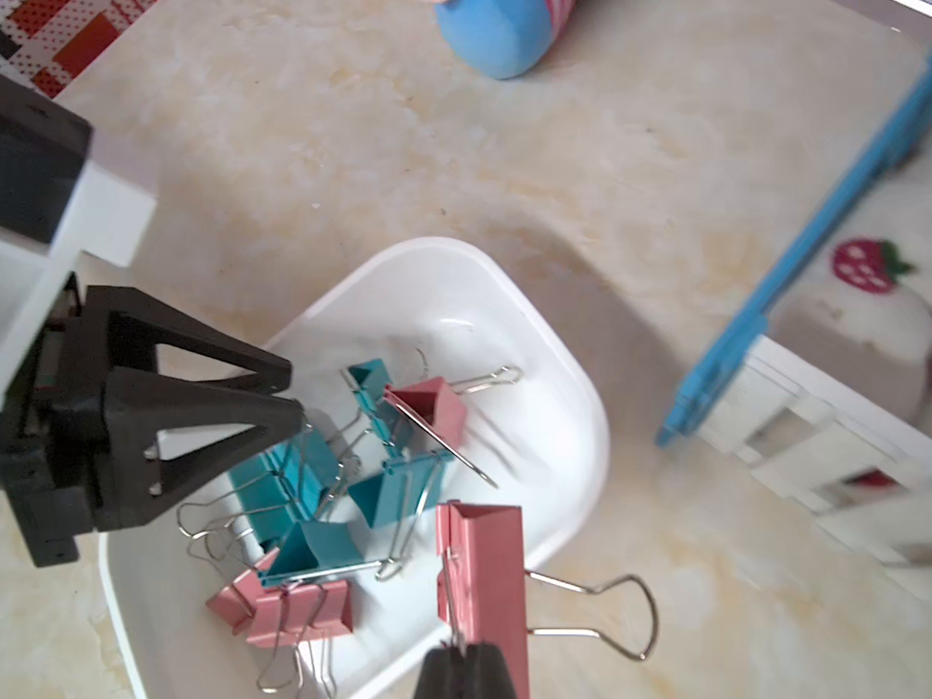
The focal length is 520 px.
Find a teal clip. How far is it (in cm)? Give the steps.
Position in the image: (393, 494)
Endpoints: (362, 512), (451, 454)
Span in the image = √((451 − 362)² + (512 − 454)²) = 106 px
True span ≈ 5.6 cm
Depth = focal length × true span / span in the image = 520 × 5.6 / 106 = 27.5 cm
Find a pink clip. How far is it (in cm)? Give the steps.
Position in the image: (316, 617)
Endpoints: (250, 621), (351, 607)
Span in the image = √((351 − 250)² + (621 − 607)²) = 102 px
True span ≈ 5.6 cm
Depth = focal length × true span / span in the image = 520 × 5.6 / 102 = 28.5 cm
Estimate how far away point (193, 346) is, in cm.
23.3
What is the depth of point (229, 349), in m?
0.241
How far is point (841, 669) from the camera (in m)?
0.229
